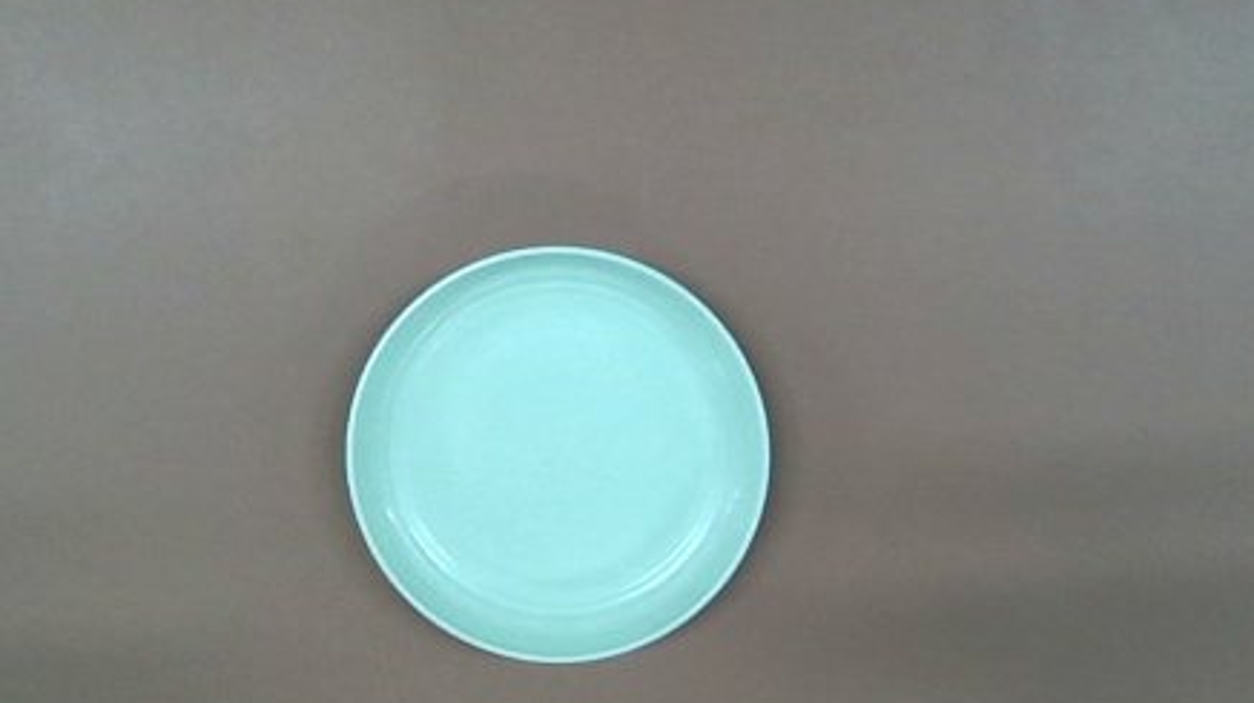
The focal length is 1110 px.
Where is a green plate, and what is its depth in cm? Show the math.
Position in the image: (555, 420)
Edges: (348, 454), (767, 454)
Span in pixels = 767 - 348 = 419 px
Physical span ≈ 19.8 cm
Distance from the camera = focal length × physical span / span in pixels = 1110 × 19.8 / 419 = 52.5 cm
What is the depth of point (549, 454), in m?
0.54
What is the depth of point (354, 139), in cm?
52.9
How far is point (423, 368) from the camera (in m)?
0.53
